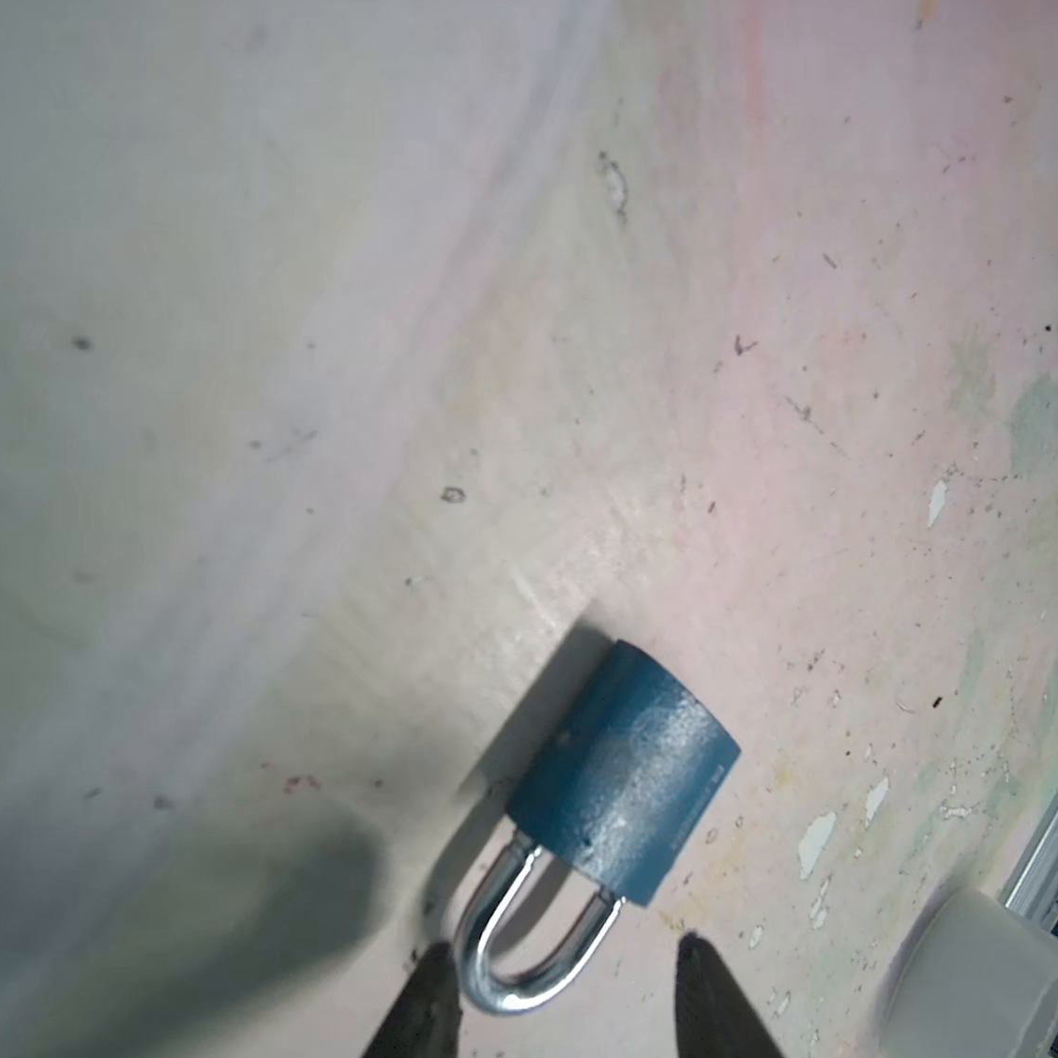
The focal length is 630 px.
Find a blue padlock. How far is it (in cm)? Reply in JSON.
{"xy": [617, 789], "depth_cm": 10.6}
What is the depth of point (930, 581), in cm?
19.2
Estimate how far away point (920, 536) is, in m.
0.18
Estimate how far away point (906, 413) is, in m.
0.16
